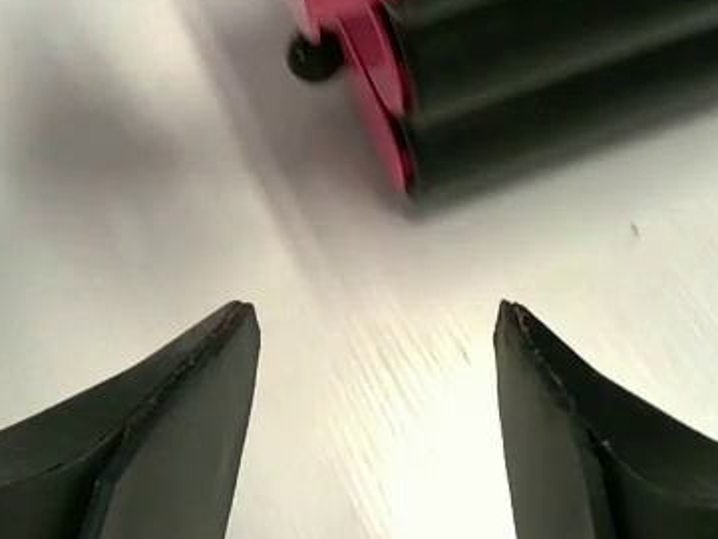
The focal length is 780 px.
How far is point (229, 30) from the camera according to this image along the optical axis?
0.461m

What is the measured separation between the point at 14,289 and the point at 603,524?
371 mm

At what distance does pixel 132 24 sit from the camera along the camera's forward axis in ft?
1.543

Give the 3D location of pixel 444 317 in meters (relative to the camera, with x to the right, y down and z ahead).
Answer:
(0.040, 0.022, 0.364)

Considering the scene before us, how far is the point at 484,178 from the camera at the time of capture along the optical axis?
37.3 centimetres

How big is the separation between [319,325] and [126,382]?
262 millimetres

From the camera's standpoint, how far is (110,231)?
1.318 feet

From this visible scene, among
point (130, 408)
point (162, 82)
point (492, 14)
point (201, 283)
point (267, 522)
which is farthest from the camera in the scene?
point (162, 82)

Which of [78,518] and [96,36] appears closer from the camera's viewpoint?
[78,518]

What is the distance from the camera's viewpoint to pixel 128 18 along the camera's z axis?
47.3cm

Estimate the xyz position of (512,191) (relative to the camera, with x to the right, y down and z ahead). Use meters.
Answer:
(0.078, -0.040, 0.393)

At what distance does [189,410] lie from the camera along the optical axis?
0.349ft

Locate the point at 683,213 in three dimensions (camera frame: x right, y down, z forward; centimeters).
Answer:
(16.2, -2.8, 37.8)

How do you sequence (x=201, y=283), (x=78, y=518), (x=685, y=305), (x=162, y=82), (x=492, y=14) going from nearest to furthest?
(x=78, y=518) → (x=492, y=14) → (x=685, y=305) → (x=201, y=283) → (x=162, y=82)

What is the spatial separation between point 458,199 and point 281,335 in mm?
111

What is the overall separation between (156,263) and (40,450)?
1.039 ft

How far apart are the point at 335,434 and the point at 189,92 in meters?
0.215

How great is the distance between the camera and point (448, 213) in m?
0.389

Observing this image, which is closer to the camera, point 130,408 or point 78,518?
point 78,518

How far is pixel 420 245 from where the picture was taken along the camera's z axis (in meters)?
0.383

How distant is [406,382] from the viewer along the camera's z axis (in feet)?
1.150

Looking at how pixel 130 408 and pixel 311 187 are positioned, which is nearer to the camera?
pixel 130 408

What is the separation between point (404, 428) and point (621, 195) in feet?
0.529
